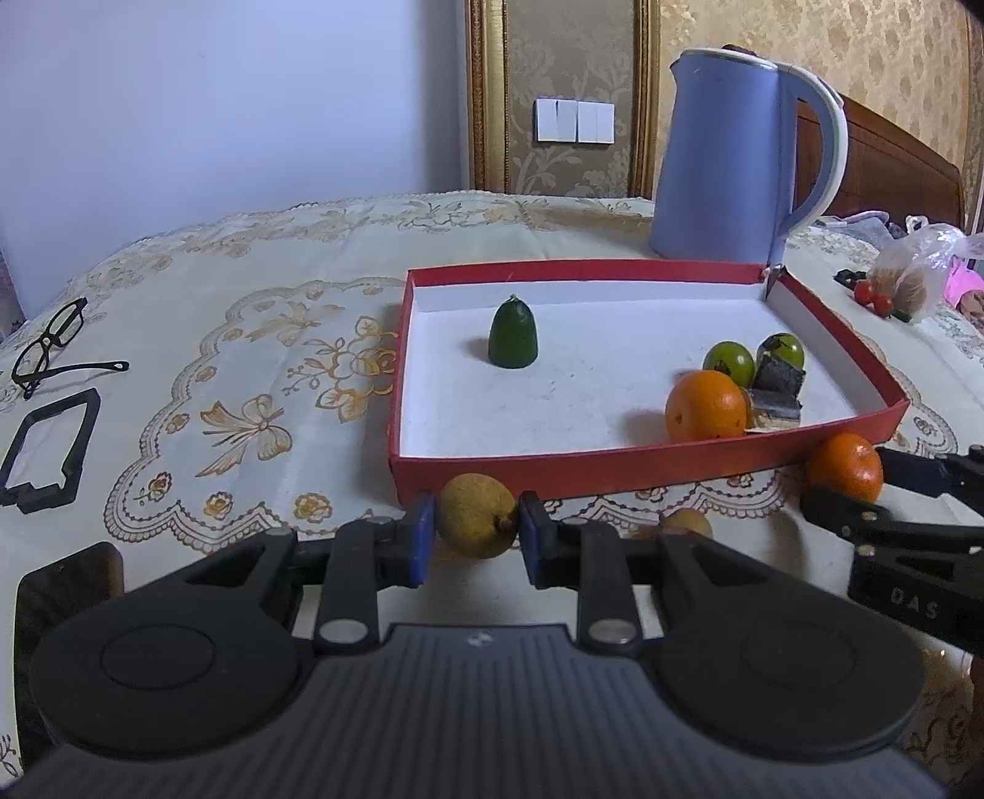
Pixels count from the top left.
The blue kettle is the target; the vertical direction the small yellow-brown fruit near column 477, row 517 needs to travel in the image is up.
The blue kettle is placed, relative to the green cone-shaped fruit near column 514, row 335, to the right in this shot.
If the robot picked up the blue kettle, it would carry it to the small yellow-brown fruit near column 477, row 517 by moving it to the left in the frame.
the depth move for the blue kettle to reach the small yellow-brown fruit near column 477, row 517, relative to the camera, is closer
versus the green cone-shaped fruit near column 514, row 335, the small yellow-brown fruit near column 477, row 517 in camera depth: closer
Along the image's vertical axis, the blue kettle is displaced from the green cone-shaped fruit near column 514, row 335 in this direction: up.
